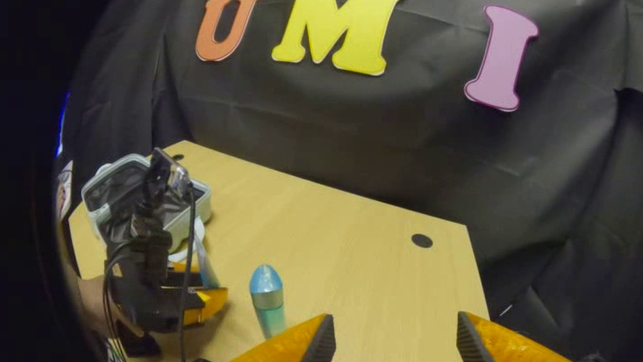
In camera coordinates, the surface at <316, 110> has a depth of 79 cm.
The difference in camera distance, the surface at <307, 229> minus the bottle at <266, 299>, is 38 cm.
The z-distance from the camera to the surface at <622, 187> is 50 cm.
The surface at <535, 184> sits deeper in the scene than the surface at <373, 323>, by 27 cm.
From the lens, the surface at <552, 292> is about 70 cm away.
The distance from the camera to the surface at <386, 331> comes out to 40 cm.
